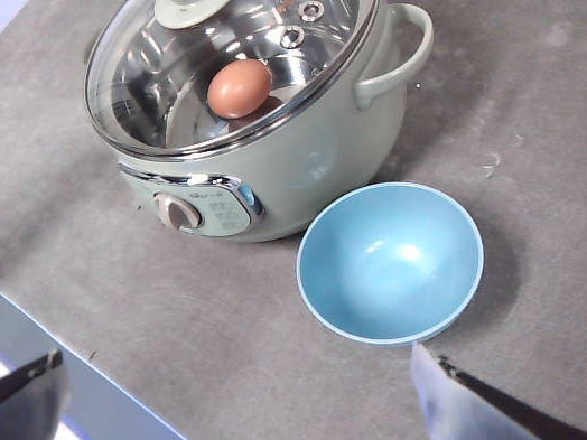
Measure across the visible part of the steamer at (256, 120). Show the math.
Real span ~ 23.9 cm
Opposite edges: (91, 120), (401, 120)
Apparent span = 401 - 91 = 310 px
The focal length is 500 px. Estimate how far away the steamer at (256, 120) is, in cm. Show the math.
Depth = focal length * real span / apparent span = 500 * 23.9 / 310 = 38.5 cm
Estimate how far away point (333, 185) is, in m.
0.37
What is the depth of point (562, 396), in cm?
30.9
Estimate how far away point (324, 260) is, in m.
0.38
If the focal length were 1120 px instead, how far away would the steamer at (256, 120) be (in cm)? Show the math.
Depth = focal length * real span / apparent span = 1120 * 23.9 / 310 = 86.3 cm
